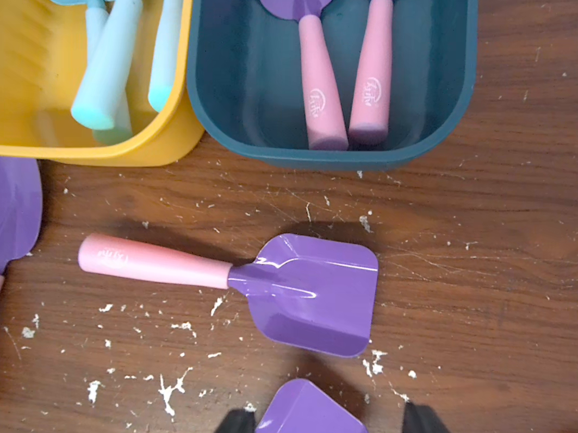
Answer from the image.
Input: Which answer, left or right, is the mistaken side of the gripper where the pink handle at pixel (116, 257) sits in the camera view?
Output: right
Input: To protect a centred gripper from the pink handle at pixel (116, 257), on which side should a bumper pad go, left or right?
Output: left
